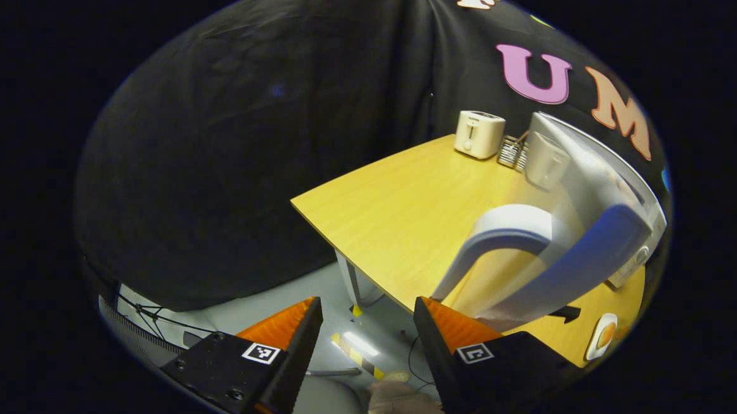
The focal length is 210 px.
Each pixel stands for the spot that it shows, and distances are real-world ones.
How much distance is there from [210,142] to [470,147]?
72.9 cm

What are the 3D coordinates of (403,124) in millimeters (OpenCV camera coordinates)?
(151, -416, 813)

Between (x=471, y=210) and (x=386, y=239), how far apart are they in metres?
0.195

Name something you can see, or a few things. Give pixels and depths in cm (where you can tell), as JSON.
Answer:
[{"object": "door handle", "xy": [495, 239]}, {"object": "toaster", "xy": [480, 133], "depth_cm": 50.0}]

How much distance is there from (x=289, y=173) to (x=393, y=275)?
47.6 cm

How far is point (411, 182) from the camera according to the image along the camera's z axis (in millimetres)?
442

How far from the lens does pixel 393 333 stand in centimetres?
77.9

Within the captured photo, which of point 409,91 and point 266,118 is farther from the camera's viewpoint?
point 409,91

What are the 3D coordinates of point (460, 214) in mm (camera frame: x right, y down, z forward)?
(176, 14, 356)

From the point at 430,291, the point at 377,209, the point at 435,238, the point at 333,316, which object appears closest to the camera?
the point at 430,291

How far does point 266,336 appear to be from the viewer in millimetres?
75

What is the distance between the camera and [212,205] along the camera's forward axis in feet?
1.535

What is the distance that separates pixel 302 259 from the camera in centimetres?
89.2

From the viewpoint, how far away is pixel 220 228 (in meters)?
0.531

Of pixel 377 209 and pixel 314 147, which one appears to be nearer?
pixel 377 209

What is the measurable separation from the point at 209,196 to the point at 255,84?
0.371m

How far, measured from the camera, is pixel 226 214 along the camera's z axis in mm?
518

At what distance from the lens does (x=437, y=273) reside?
257mm
